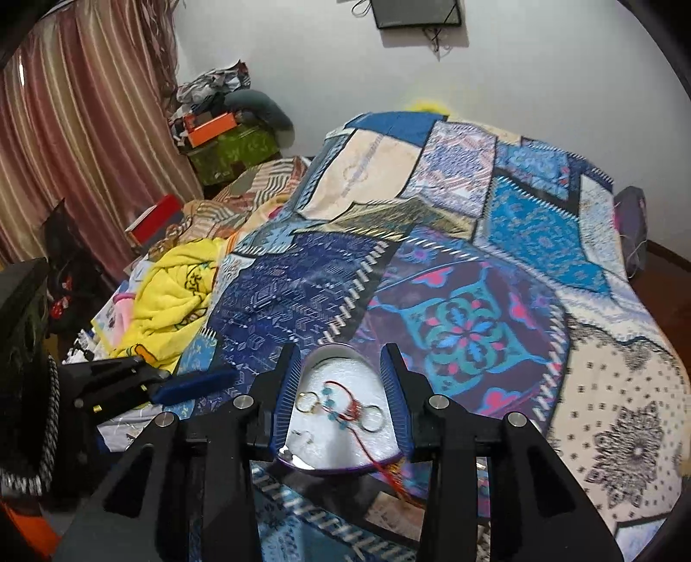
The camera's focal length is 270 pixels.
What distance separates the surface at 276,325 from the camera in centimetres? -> 26.1 cm
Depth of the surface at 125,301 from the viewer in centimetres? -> 56.6 cm
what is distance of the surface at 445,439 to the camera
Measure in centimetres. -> 5.9 cm
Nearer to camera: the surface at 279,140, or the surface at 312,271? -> the surface at 312,271
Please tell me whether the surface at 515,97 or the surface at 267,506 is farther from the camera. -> the surface at 515,97
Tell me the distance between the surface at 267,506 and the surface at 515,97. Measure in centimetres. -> 150.0 cm
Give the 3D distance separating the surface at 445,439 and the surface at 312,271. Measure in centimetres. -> 23.5 cm
